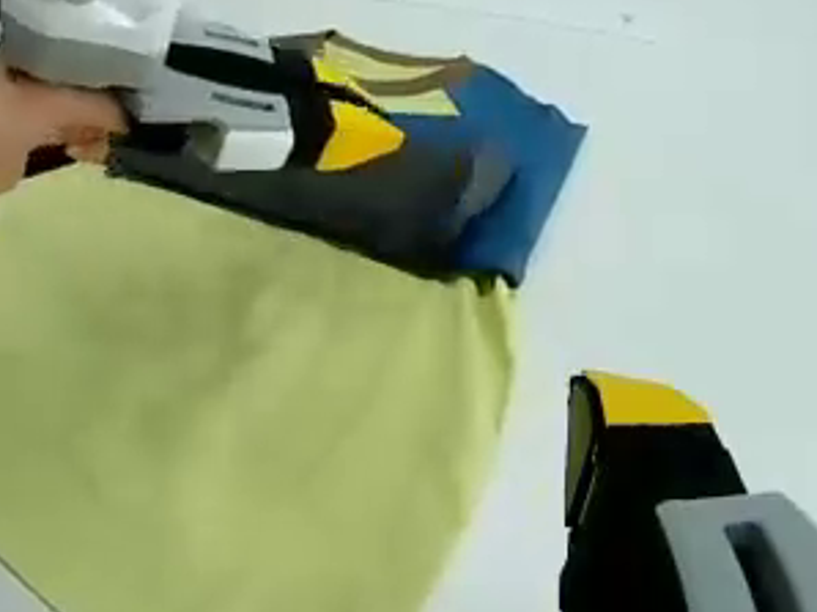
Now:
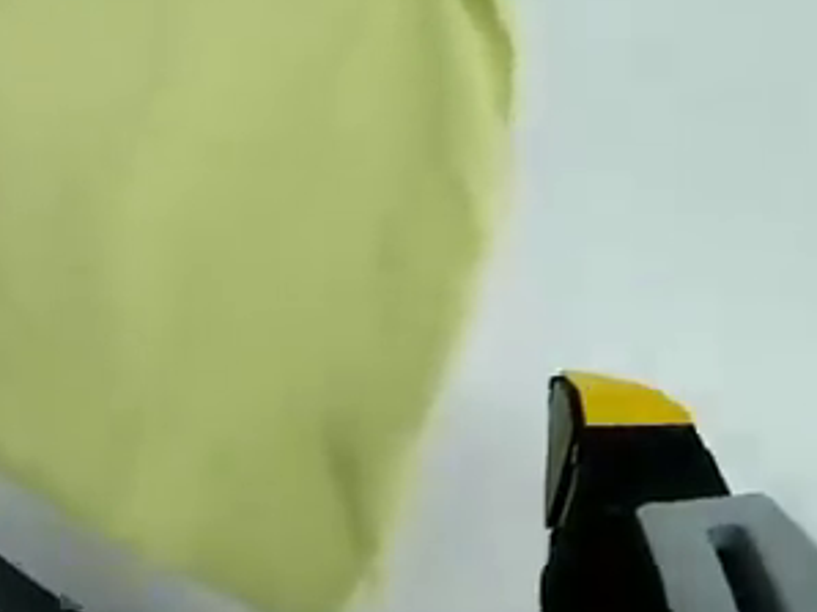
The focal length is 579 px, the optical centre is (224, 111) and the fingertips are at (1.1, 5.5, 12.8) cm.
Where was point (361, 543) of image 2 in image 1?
out of view
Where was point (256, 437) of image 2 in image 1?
out of view
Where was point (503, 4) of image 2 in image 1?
[512, 332]
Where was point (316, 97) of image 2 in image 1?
[356, 397]
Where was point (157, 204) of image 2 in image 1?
[222, 462]
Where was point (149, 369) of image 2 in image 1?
[202, 576]
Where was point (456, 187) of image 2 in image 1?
[452, 476]
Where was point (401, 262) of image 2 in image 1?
[406, 524]
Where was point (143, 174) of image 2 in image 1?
[213, 438]
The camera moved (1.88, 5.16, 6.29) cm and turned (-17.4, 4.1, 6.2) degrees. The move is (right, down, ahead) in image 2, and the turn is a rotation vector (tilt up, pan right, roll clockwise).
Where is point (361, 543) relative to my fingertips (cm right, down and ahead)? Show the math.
Same point in image 1: out of view, so can't triangulate
Depth ≈ 11.5 cm
Right of the camera ≈ 3.5 cm
Down from the camera ≈ 11.1 cm
From the fingertips = (right, down, depth) - fingertips = (3.5, 11.1, 11.5) - (1.1, 5.5, 12.8) = (2.4, 5.6, -1.3) cm
Between the fingers? no
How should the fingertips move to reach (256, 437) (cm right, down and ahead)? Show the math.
Same point in image 1: out of view, so can't triangulate
Depth ≈ 13.9 cm
Right of the camera ≈ 0.9 cm
Down from the camera ≈ 8.8 cm
From the fingertips = (right, down, depth) - fingertips = (0.9, 8.8, 13.9) - (1.1, 5.5, 12.8) = (-0.2, 3.3, 1.1) cm
Between the fingers? no
